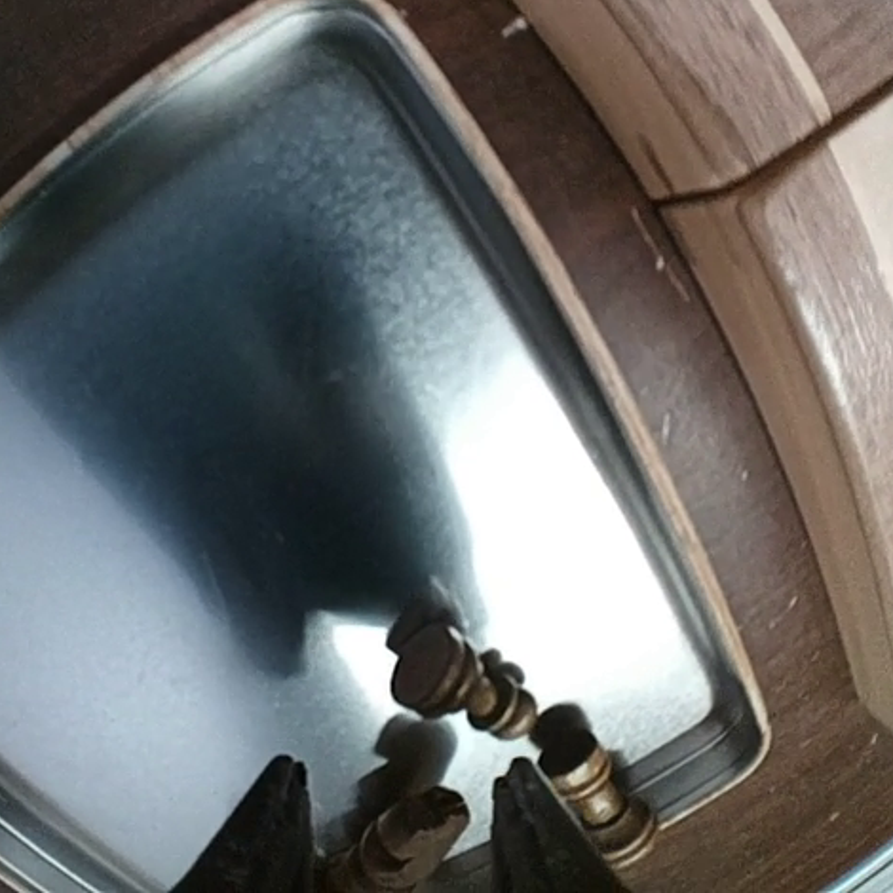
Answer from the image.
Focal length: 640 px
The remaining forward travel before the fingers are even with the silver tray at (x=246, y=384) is 2.8 centimetres.
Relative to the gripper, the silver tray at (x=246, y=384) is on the left.
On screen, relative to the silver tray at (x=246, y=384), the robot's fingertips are lower.
